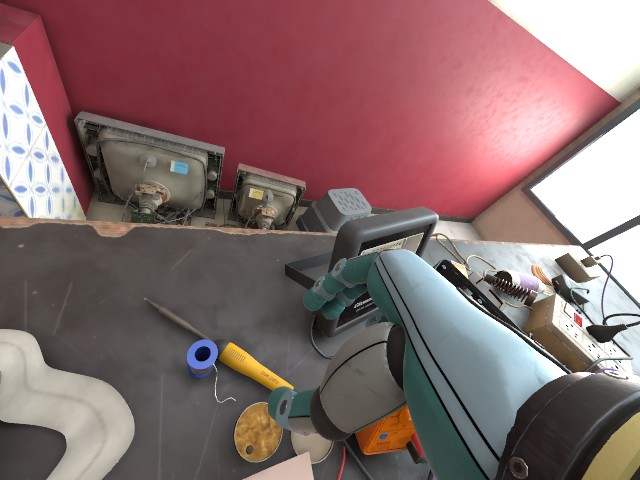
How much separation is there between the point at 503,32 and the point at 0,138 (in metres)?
1.65

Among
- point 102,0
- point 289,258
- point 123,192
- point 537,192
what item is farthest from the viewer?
point 537,192

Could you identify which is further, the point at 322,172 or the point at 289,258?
the point at 322,172

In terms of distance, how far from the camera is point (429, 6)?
0.90 metres

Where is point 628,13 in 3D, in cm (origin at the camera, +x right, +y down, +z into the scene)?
(134.5, -98.7, 111.3)

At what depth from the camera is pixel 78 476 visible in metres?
0.19

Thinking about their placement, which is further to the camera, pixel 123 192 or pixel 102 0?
pixel 123 192

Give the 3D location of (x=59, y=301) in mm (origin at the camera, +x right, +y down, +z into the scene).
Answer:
(-256, 60, 251)

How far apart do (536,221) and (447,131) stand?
3.794ft

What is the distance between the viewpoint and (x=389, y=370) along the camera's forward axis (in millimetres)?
87

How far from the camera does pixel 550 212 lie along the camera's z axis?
1.81 m

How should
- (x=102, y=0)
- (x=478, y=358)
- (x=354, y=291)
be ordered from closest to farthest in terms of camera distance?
(x=478, y=358) < (x=354, y=291) < (x=102, y=0)

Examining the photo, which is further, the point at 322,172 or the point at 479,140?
the point at 479,140

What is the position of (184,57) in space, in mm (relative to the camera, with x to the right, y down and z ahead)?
(-453, -610, 854)

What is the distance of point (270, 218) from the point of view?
3.889 feet

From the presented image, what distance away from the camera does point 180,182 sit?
3.398ft

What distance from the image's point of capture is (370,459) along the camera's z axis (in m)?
0.28

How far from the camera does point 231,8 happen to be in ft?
2.57

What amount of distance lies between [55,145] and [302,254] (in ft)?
3.10

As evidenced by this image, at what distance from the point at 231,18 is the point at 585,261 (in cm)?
128.0

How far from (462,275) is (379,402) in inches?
17.96

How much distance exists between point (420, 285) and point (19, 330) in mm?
313

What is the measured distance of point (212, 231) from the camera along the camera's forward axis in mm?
364
